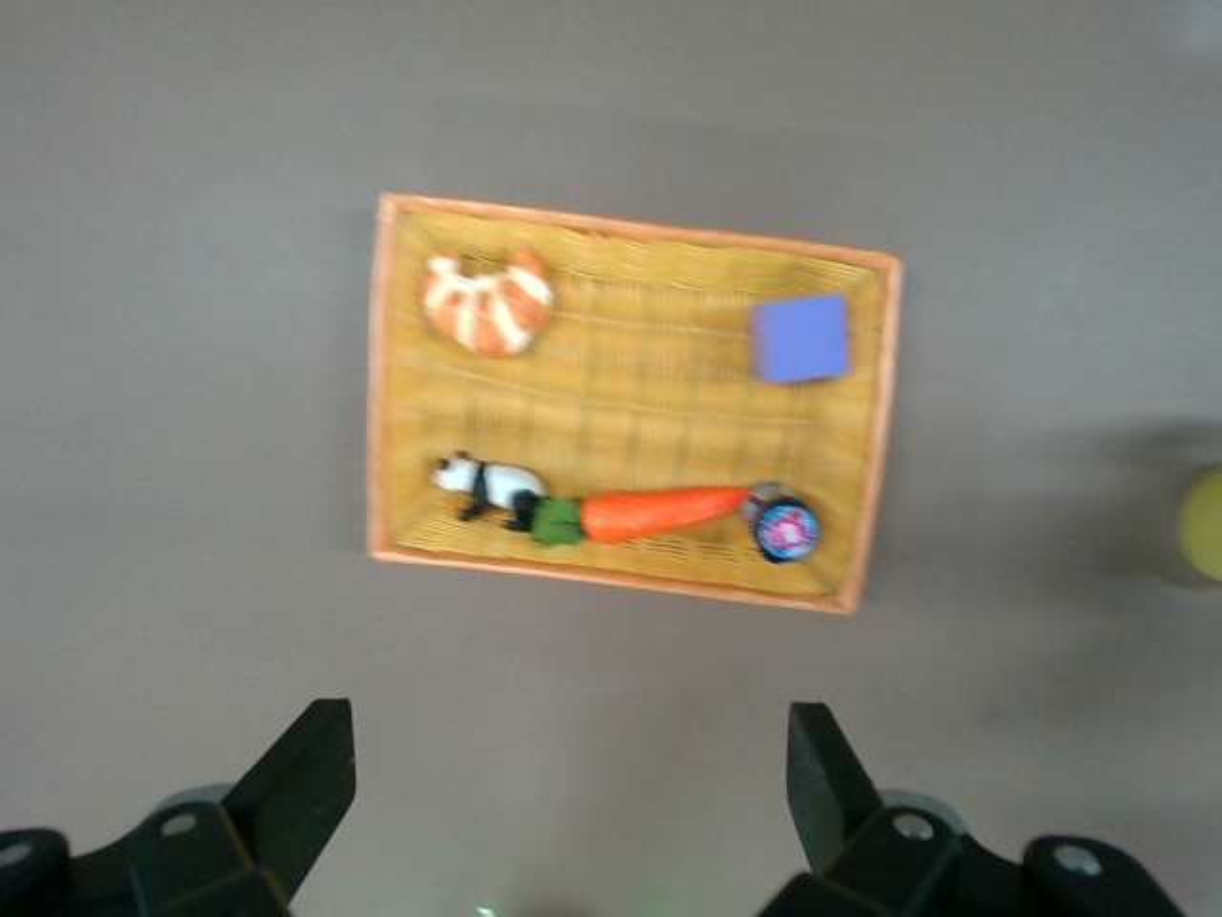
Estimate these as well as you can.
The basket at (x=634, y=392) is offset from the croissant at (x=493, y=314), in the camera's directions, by 111 millimeters to the right, 56 millimeters down and 55 millimeters forward.
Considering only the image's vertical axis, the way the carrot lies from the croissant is down.
